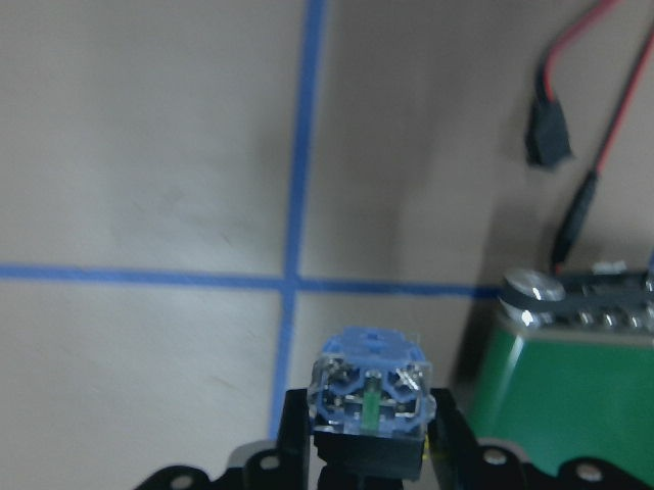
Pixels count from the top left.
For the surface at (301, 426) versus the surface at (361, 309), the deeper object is the surface at (361, 309).
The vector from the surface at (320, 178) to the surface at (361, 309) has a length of 9.1 cm.
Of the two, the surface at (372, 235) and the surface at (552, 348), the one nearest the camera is the surface at (552, 348).
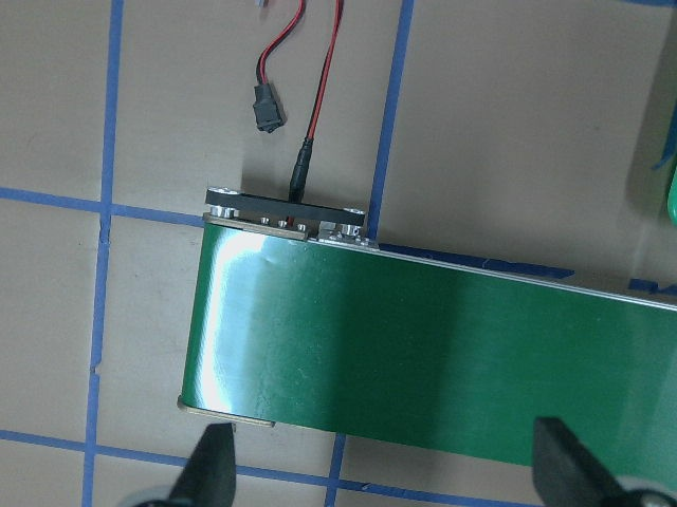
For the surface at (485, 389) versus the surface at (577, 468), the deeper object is the surface at (485, 389).
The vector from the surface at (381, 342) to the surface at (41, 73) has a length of 36.9 cm.
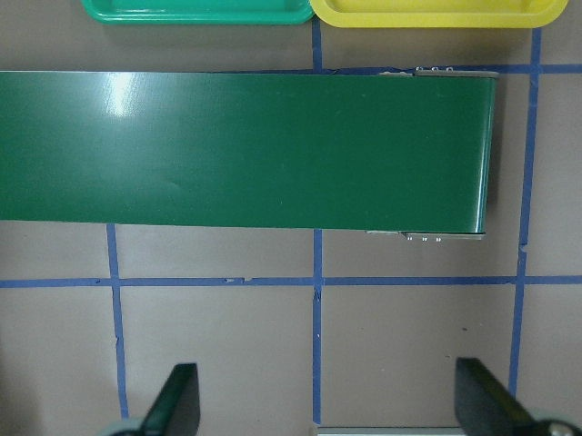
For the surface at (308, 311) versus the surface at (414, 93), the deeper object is the surface at (308, 311).
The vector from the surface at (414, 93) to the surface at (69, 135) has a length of 34.2 cm.
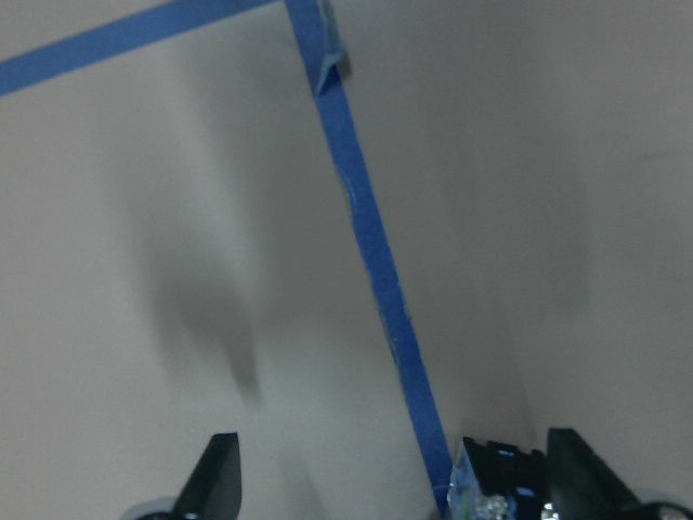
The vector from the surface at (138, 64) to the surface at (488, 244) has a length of 12.9 cm.
